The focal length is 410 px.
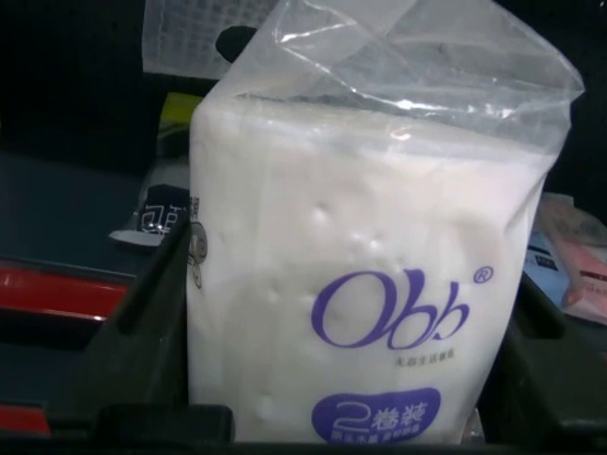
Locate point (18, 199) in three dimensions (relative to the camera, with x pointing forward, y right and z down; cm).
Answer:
(38.8, -27.8, -2.8)

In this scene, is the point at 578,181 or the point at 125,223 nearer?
the point at 125,223

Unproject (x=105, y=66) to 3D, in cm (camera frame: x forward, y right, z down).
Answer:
(51.1, -25.2, -20.5)

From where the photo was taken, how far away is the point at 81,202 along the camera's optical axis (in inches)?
15.95

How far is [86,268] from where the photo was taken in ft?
1.20

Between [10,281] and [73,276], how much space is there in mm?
53

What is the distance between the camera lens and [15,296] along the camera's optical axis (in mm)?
355

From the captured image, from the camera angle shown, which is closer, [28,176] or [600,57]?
[28,176]

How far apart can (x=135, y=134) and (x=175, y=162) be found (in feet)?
0.32

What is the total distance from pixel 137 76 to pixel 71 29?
0.09 metres

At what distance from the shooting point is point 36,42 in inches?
19.26

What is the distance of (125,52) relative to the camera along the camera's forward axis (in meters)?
0.50

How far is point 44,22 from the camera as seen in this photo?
0.47 metres

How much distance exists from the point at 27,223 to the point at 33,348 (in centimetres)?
41.7

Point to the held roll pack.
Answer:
(354, 216)

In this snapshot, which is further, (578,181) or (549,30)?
(578,181)

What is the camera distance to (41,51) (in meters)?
0.50

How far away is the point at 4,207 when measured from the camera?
379 millimetres
